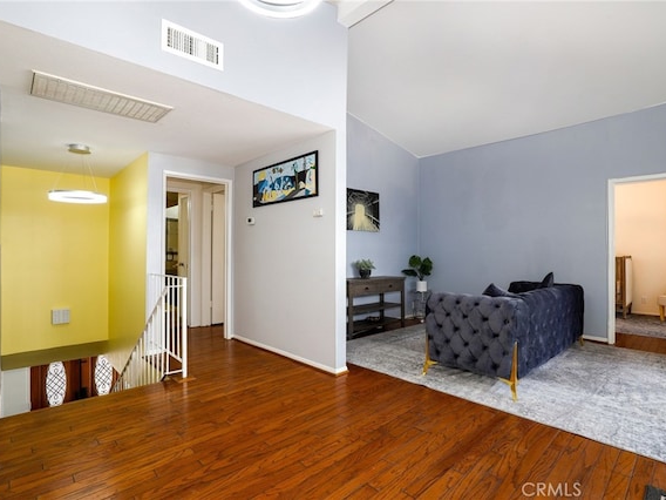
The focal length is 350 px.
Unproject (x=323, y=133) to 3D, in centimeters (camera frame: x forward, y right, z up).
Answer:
(374, -10, 123)

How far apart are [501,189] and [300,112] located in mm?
3911

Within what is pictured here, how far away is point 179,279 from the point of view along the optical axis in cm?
371

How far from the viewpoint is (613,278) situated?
471cm

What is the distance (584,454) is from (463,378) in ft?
4.30

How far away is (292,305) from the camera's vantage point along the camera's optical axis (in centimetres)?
413

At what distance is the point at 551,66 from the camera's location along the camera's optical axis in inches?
153

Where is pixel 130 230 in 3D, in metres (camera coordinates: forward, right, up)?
(4.99, -2.80, 0.27)

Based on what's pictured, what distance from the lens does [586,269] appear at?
4.90 metres

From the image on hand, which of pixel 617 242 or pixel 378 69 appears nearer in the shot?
pixel 378 69

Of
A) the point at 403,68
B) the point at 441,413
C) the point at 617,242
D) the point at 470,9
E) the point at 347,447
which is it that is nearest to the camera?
the point at 347,447

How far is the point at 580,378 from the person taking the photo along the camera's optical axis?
3423mm

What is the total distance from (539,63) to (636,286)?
17.4 feet

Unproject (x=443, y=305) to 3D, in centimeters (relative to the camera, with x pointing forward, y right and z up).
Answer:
(339, 107, -54)

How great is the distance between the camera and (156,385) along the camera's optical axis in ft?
11.0

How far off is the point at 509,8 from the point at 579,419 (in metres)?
3.57

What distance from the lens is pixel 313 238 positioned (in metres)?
3.86

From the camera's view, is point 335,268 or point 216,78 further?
point 335,268

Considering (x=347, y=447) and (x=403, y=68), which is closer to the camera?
(x=347, y=447)

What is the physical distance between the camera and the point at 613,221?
473cm

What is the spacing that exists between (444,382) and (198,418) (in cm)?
219

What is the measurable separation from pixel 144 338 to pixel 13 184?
10.8 ft

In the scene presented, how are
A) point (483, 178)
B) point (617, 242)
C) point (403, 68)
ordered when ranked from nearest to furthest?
point (403, 68) → point (483, 178) → point (617, 242)
